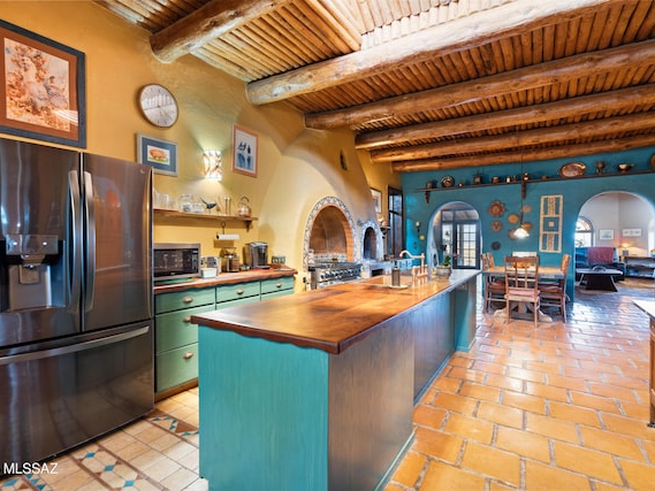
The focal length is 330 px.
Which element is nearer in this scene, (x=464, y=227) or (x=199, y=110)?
(x=199, y=110)

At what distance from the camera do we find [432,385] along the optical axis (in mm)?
2991

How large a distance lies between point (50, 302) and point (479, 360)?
381 cm

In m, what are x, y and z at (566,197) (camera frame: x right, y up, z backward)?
(5.29, 1.07, -7.33)

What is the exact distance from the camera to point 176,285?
2767 millimetres

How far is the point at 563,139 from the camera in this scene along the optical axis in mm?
6395

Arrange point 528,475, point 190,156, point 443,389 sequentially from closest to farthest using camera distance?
point 528,475 < point 443,389 < point 190,156

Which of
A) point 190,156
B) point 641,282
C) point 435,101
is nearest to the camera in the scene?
point 190,156

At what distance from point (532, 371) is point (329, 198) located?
3.60 metres

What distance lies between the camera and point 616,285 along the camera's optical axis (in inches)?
381

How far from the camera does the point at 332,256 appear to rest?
5.92 meters

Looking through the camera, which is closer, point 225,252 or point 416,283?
point 416,283

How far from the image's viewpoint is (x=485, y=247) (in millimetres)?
8106

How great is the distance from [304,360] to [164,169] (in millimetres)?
2728

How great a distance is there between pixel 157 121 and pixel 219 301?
1.86m

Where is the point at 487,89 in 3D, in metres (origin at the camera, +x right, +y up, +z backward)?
(1.98, 1.93, -4.10)

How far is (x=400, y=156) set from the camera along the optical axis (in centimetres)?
743

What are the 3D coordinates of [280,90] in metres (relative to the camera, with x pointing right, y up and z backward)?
(-0.58, 1.90, -4.04)

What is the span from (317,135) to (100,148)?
3.45 m

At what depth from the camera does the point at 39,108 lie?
8.11 feet

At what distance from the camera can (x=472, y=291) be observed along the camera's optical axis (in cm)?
394

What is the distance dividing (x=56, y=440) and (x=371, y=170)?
702cm

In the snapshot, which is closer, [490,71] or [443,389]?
[443,389]
